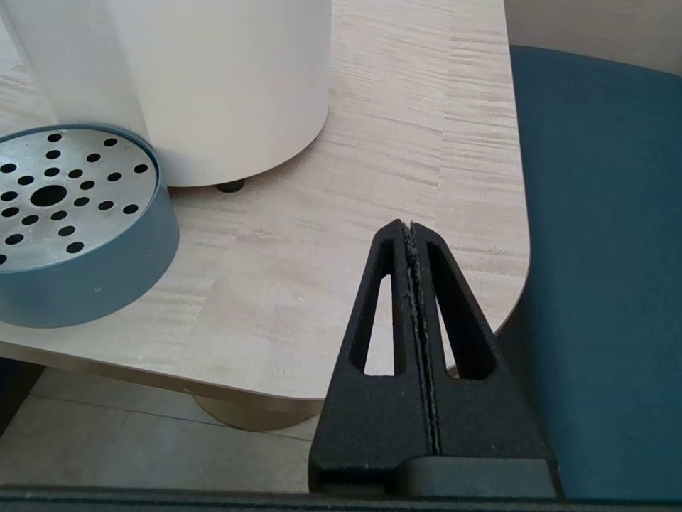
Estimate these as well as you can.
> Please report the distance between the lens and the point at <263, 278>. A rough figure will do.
around 11 inches
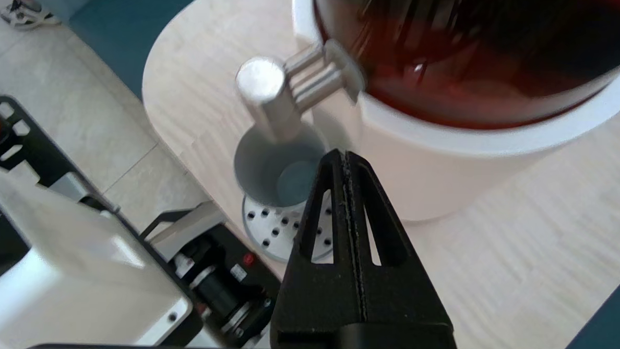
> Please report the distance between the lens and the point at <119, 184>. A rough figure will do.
around 56 inches
